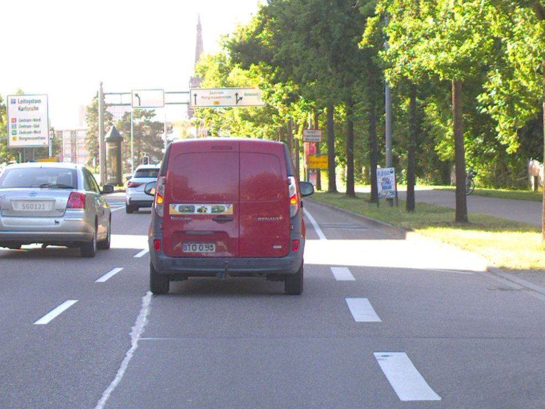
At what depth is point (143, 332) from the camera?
16869mm

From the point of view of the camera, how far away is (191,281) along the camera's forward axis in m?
20.9

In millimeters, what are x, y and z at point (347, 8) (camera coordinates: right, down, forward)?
(2291, -5944, 57667)

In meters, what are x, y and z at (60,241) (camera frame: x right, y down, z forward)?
(-3.15, 0.54, 28.01)

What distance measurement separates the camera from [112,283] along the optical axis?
75.7 feet

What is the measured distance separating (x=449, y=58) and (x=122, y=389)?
25.9 metres

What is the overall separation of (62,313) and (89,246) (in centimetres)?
991

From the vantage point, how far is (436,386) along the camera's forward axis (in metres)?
13.0

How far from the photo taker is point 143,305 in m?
19.7

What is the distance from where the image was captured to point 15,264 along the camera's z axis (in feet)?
87.0

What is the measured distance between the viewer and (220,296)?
69.1 ft

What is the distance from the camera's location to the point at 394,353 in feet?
49.2

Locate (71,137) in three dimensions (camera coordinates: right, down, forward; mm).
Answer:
(-7697, -2560, 72355)

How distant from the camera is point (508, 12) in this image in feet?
102

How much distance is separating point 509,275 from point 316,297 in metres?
4.88
